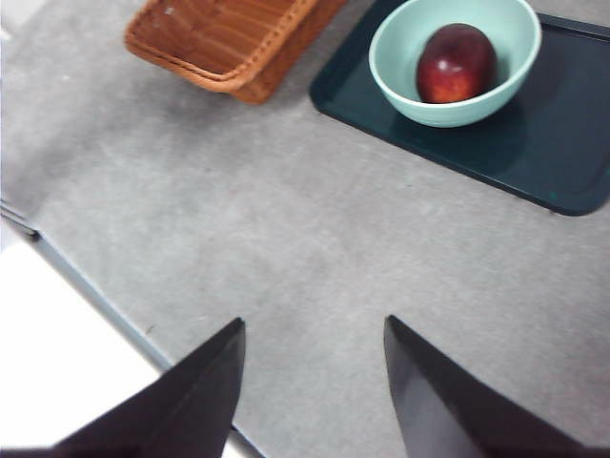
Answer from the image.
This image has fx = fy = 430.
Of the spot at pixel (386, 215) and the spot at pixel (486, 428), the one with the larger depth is the spot at pixel (386, 215).
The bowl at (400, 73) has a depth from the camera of 36.5 cm.
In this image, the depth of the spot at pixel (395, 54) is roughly 36.0 cm.
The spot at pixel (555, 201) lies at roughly 30.1 cm from the camera.
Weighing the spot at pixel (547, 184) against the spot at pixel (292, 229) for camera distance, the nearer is the spot at pixel (547, 184).
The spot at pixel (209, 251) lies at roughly 38.1 cm from the camera.
